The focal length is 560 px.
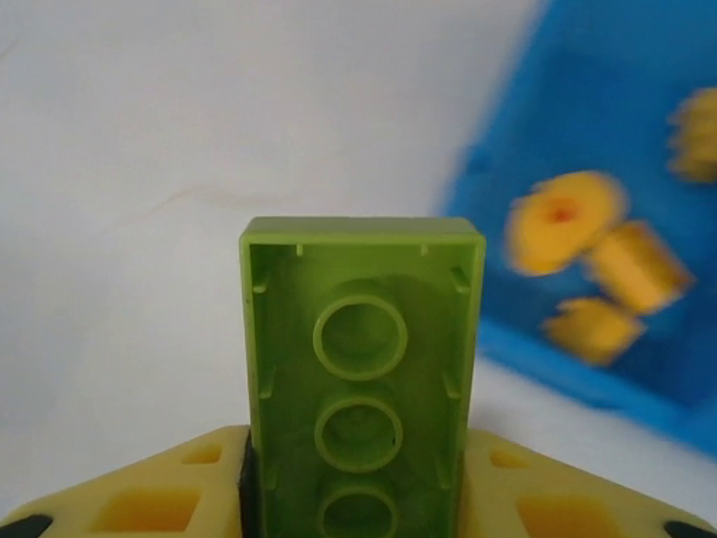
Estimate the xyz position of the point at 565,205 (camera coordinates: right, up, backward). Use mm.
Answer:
(119, 36, -322)

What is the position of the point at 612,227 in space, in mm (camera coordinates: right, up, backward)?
(144, 24, -319)

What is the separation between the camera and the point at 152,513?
7.2 centimetres

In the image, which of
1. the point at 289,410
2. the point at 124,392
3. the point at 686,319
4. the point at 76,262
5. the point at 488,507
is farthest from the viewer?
the point at 76,262

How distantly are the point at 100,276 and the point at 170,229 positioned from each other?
0.189 ft

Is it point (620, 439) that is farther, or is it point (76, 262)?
point (76, 262)

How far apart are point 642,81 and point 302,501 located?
37.6cm

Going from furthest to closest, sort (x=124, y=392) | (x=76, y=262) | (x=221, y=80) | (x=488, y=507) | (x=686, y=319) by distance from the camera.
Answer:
(x=221, y=80), (x=76, y=262), (x=124, y=392), (x=686, y=319), (x=488, y=507)

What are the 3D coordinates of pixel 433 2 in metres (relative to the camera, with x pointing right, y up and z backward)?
(0.055, 0.196, -0.407)

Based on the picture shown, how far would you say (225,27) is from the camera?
42.2 centimetres

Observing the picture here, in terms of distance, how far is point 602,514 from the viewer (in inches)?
2.65

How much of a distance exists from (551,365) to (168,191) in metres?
0.275

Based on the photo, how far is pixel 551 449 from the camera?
32.2 centimetres

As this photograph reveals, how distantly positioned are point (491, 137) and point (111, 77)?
0.313 m

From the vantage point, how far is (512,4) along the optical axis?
1.308 ft

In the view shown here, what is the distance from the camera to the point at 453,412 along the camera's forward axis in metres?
0.086

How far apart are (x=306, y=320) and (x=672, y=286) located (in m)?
0.282

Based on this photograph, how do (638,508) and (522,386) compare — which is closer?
(638,508)

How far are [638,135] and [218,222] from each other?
0.283m

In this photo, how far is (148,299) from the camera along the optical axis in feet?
1.220

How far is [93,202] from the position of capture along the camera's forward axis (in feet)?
1.298

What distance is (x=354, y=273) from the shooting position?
0.085 m

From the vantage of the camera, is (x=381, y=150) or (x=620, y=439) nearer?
(x=620, y=439)
